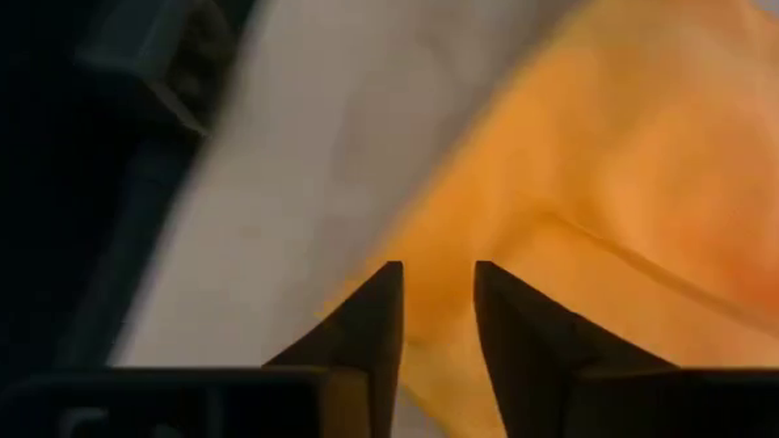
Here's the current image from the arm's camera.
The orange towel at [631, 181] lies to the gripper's right.
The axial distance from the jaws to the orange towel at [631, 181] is 0.086 metres.
